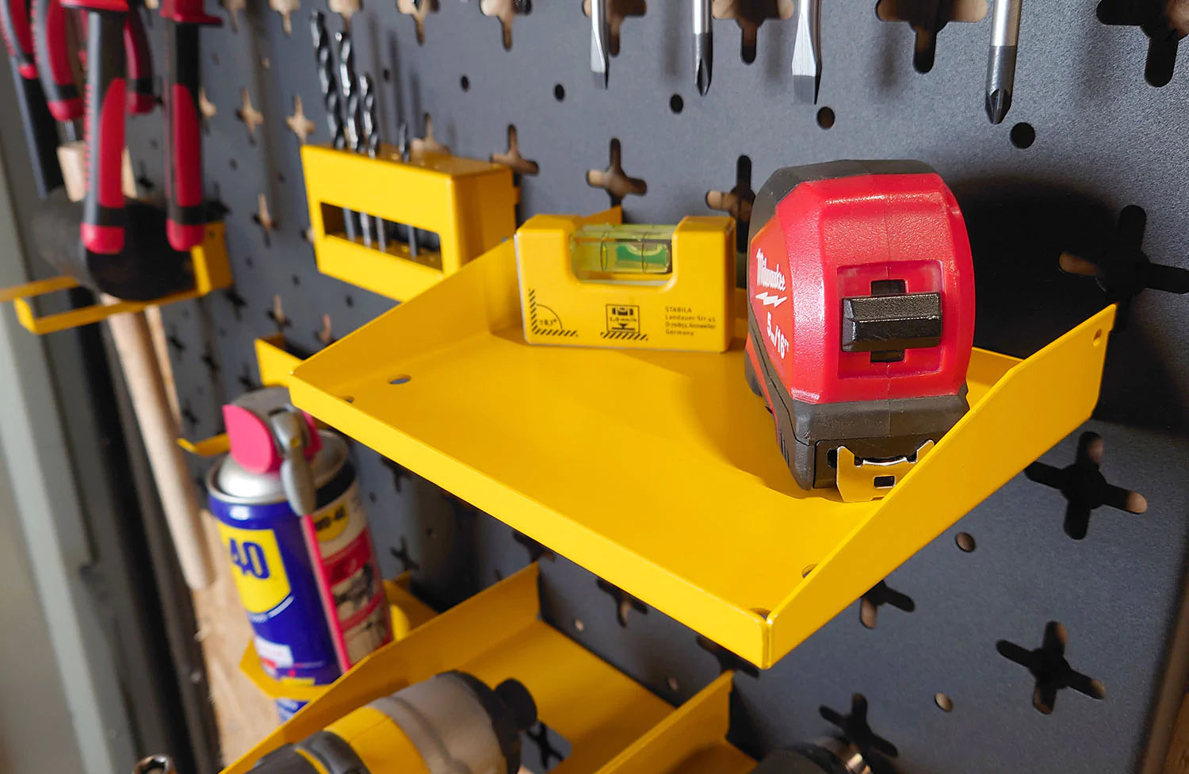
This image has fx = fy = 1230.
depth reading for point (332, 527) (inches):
23.5
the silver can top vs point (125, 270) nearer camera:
silver can top
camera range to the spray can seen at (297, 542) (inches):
23.2
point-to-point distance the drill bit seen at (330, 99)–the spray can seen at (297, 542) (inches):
8.4
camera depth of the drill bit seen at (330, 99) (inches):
22.9
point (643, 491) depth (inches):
14.9
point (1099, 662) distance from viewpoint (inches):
16.6
